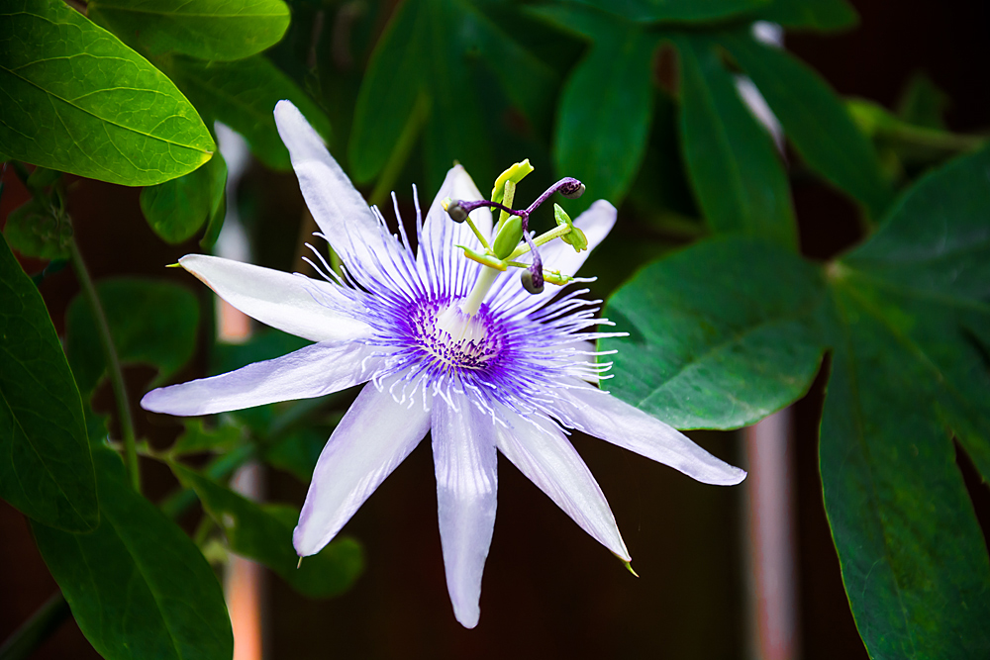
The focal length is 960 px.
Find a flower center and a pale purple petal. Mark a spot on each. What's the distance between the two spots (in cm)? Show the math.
Flower center: at (455, 337), depth ≈ 15.5 cm
Pale purple petal: at (267, 382), depth ≈ 13.4 cm
Offset across the image ≈ 2.6 cm
Depth offset = 15.5 − 13.4 = 2.1 cm
Distance = √(offset across the image² + depth offset²) = √(2.6² + 2.1²) = 3.3 cm
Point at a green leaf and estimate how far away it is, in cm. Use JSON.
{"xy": [718, 334], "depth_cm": 18.3}
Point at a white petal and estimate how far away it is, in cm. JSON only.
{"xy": [464, 499], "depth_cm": 13.6}
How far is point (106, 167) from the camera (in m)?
0.141
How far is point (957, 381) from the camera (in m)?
0.209
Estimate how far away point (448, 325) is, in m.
0.156
